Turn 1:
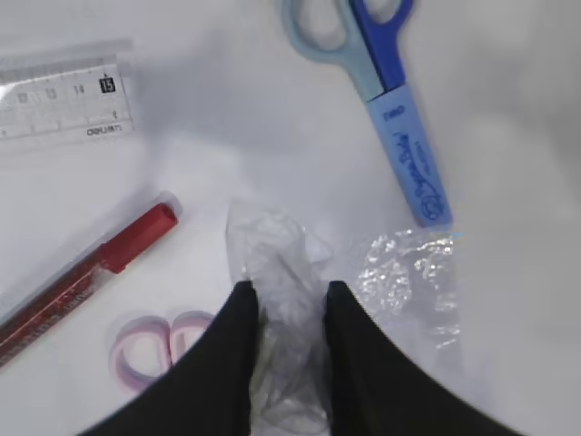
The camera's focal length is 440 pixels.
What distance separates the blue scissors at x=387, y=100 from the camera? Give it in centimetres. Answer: 17.9 cm
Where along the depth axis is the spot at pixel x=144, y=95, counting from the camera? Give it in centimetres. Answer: 17.7 cm
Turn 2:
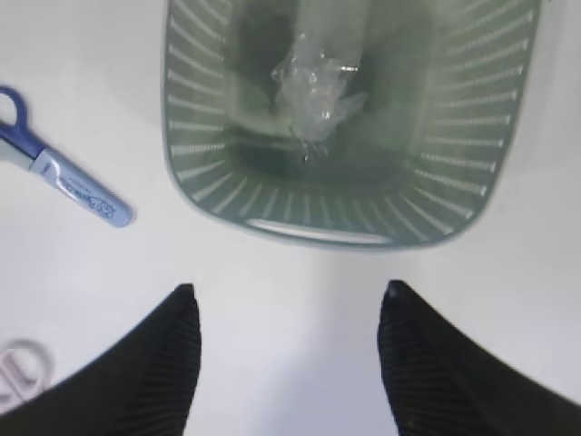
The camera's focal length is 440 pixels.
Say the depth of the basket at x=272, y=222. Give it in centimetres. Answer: 22.1 cm
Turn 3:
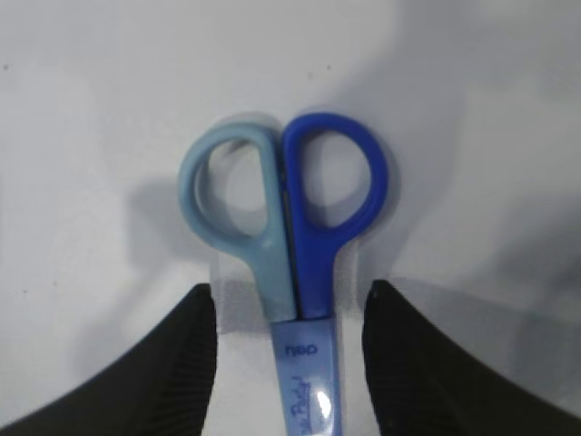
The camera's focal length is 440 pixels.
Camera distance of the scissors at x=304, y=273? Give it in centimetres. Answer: 11.8 cm
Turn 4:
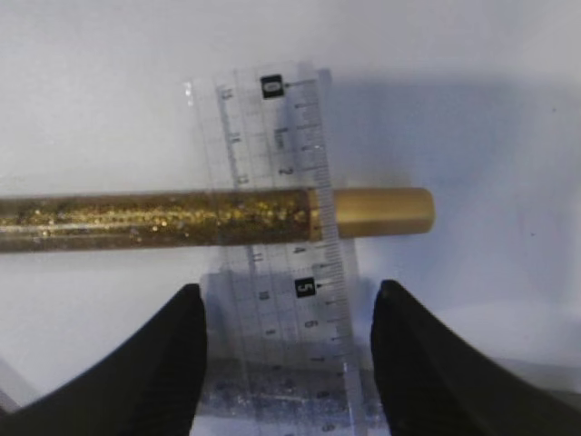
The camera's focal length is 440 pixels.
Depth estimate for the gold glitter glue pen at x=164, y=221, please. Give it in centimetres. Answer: 11.2 cm
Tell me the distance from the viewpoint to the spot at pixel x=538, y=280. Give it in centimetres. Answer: 13.8 cm
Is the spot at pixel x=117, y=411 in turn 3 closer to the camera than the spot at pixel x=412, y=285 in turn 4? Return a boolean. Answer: true
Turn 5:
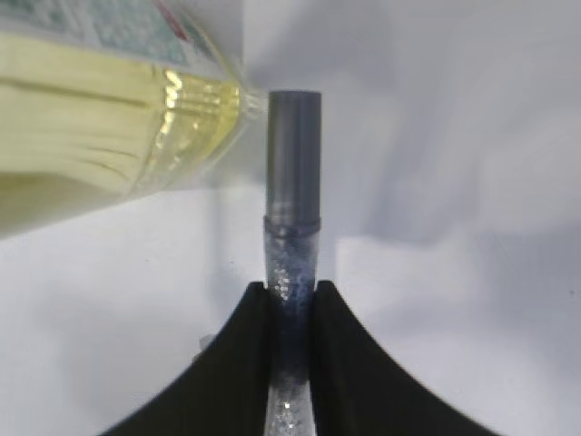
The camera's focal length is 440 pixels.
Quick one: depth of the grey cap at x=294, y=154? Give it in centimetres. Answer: 10.2 cm
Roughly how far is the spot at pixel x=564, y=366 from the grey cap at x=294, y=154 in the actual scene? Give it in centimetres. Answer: 13.1 cm
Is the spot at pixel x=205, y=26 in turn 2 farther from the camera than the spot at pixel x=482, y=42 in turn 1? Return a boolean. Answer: true
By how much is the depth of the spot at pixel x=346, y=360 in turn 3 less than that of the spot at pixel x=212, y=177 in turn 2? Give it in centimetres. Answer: 10.5 cm
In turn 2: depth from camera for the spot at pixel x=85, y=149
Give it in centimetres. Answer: 28.7 cm
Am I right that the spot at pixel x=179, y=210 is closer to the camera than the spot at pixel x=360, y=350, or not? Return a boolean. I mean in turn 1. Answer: false
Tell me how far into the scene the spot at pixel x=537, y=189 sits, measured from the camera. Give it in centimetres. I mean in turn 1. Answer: 20.0 cm
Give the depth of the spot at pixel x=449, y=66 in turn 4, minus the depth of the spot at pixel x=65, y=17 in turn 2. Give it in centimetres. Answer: -15.1 cm
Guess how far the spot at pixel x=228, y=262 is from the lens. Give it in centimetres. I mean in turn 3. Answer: 12.5 cm
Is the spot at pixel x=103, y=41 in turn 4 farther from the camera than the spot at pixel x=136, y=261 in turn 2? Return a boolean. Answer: false
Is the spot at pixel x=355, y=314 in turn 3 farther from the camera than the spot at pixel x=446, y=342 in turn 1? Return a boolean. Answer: false
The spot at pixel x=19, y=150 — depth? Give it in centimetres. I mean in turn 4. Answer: 12.0 cm
